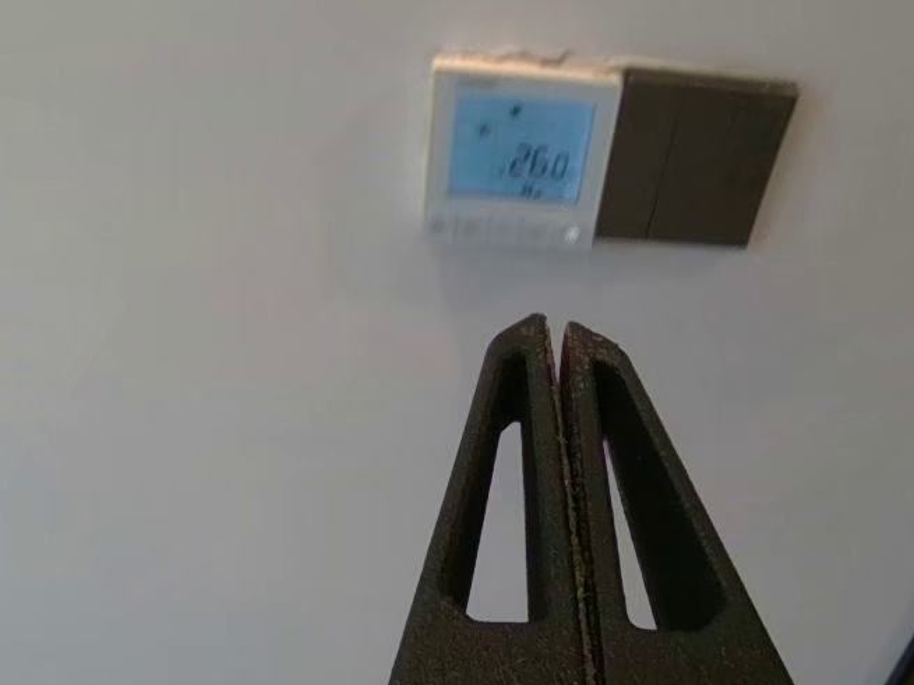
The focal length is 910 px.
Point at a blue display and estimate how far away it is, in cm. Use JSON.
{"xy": [519, 141], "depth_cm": 41.6}
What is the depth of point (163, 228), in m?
0.434
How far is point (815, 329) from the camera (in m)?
0.515
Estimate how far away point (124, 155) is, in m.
0.412
